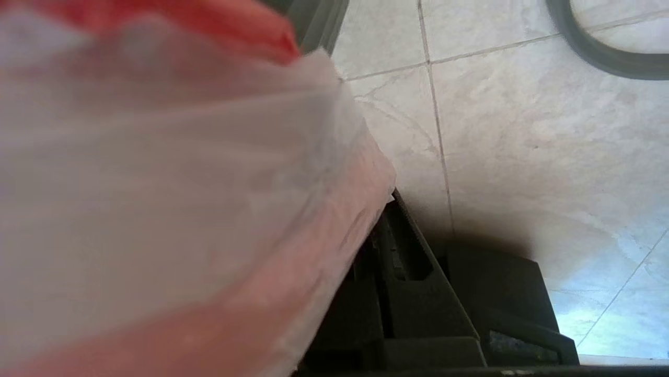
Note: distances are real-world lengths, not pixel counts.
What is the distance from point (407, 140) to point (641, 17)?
0.227 metres

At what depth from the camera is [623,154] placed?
1.265ft

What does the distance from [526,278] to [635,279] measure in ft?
0.853

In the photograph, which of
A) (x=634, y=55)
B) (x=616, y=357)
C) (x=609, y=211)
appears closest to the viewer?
(x=634, y=55)

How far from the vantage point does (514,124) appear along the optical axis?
1.230 ft

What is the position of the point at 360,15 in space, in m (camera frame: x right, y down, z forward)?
(0.024, -0.160, 0.307)

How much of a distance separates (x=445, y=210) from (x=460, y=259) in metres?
0.079

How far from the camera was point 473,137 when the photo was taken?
1.302 ft

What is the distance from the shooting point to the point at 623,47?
0.961 ft

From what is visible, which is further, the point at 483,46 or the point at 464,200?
the point at 464,200

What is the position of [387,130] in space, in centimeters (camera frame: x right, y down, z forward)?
(6.3, -7.1, 40.1)

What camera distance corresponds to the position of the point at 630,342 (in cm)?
82.7

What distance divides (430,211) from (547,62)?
10.40 inches

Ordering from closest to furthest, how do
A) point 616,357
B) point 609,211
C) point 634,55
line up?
point 634,55 → point 609,211 → point 616,357

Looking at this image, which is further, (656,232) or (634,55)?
(656,232)

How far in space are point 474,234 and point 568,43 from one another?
33.2 cm

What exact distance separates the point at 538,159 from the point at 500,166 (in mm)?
43

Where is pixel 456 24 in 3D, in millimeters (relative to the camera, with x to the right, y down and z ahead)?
(110, -149, 299)

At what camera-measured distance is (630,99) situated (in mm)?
331

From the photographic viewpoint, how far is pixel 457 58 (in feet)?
1.065

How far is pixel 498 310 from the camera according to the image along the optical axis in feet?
1.482

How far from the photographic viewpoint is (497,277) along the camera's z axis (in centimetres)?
50.2

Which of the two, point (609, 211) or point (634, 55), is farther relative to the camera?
point (609, 211)
